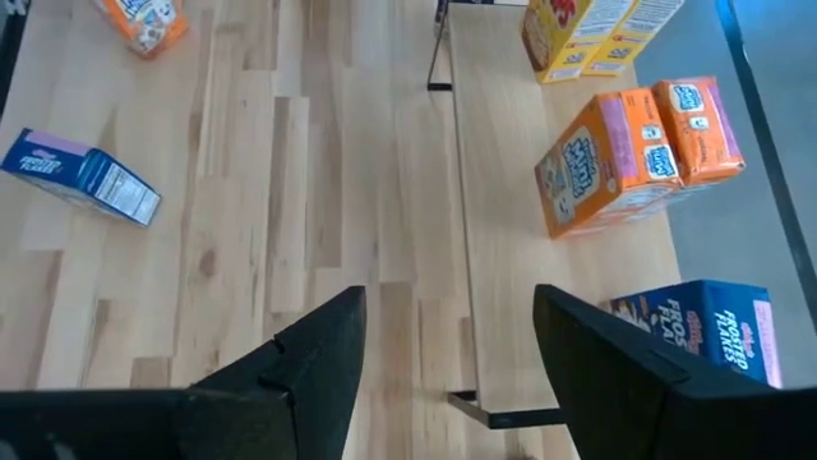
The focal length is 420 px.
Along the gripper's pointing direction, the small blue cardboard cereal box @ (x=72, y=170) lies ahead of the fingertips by 26.3 cm.
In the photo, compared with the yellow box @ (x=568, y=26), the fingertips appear lower.
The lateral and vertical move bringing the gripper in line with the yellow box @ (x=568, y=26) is 11.8 cm to the right and 9.5 cm up.
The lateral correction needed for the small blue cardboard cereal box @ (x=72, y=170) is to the left.
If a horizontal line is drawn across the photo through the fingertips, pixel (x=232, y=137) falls above it.
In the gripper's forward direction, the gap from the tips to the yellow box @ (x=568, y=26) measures 29.1 cm.
